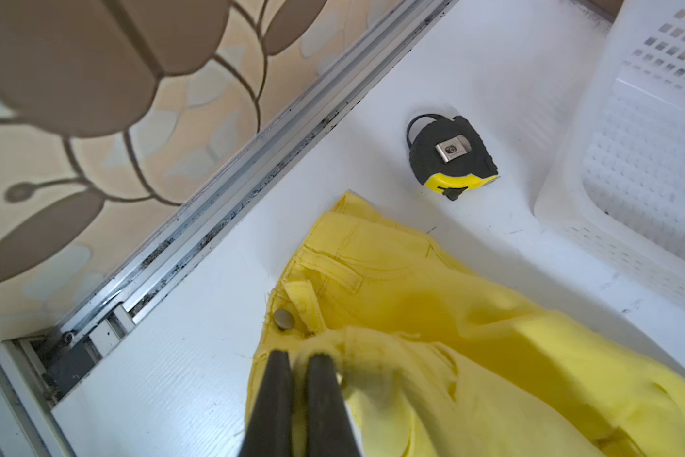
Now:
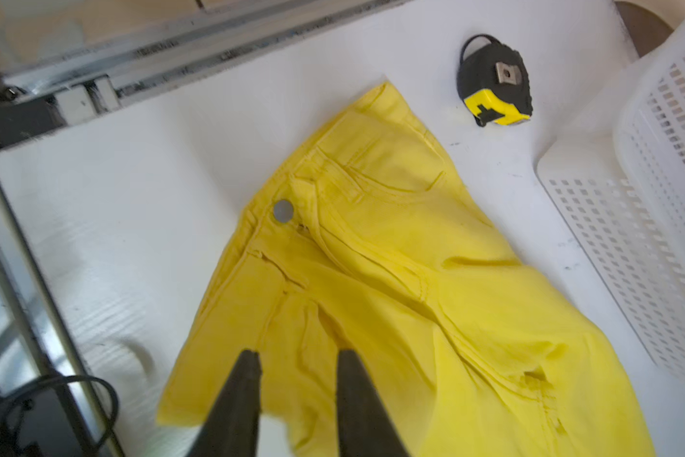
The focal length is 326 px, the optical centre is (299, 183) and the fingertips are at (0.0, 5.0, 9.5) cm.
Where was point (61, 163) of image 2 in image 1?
[103, 393]
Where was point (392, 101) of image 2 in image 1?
[357, 204]
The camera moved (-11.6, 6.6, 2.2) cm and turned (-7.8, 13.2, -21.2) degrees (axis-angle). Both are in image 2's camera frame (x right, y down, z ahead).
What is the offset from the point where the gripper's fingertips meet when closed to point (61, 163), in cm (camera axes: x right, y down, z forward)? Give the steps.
In image 1: (103, 393)
Lens distortion: small
With the camera's turn undone = (103, 393) rotated by (7.8, -13.2, 21.2) degrees = (-68, 264)
Parallax in x = -68 - 61 = -129 px
Pixels from centre = -68 - 299 = -367 px
Depth = (focal length * move right - pixels from centre * move ahead) / parallax = (326 * (-11.6) - (-367) * 2.2) / (-129) = (-3781.6 - (-807.4)) / (-129) = -2974.2 / (-129) = 23.1 cm
Right of the camera ~ -17.0 cm
Down from the camera ~ -1.3 cm
From the fingertips = (right, down, depth) - fingertips = (-17.0, -1.3, 23.1) - (0.0, 5.0, 9.5) = (-17.0, -6.3, 13.6) cm
Is that point where the fingertips would close? no
